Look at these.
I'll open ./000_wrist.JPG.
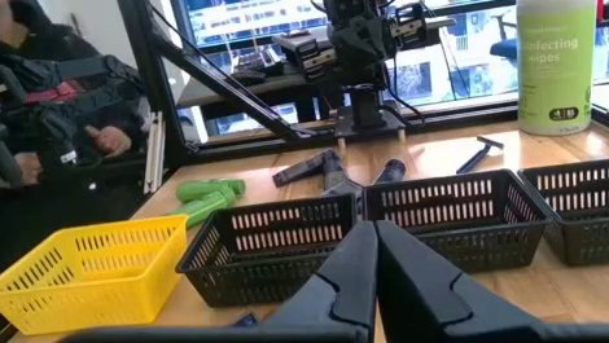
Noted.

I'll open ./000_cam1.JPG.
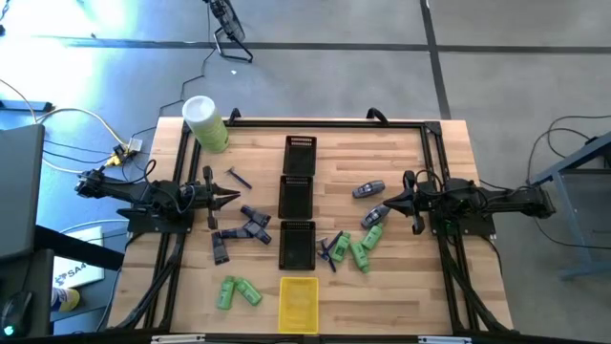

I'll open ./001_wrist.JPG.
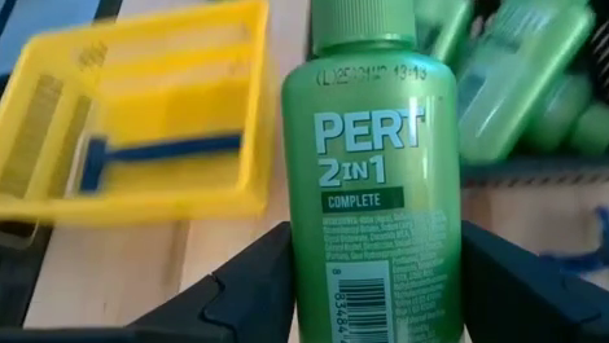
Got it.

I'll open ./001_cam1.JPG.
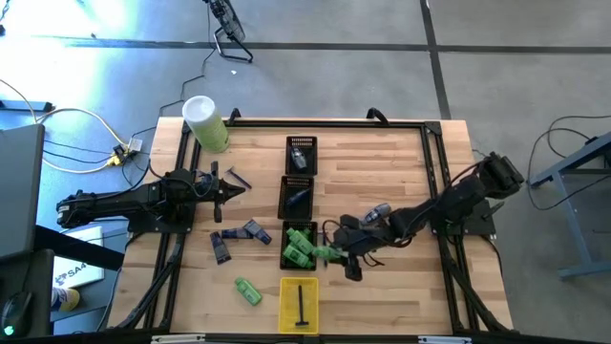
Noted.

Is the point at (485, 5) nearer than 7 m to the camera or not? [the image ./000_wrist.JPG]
Yes.
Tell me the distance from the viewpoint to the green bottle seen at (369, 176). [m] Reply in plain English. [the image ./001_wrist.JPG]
0.08 m or so.
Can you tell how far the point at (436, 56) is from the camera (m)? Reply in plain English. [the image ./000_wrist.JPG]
3.33 m from the camera.
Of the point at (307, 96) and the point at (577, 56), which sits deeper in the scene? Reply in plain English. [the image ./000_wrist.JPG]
The point at (307, 96), I'd say.
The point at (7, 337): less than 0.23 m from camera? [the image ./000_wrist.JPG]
No.
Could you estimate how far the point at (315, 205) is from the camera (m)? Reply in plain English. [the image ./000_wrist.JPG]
It's 0.43 m away.
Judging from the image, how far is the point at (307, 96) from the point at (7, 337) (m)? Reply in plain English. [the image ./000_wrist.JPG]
It comes to 0.85 m.
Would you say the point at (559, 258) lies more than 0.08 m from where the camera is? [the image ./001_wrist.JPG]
Yes.
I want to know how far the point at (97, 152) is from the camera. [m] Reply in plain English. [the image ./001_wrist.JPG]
About 0.26 m from the camera.
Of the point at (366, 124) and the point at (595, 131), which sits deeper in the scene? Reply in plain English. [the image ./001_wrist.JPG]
The point at (595, 131) lies farther out.
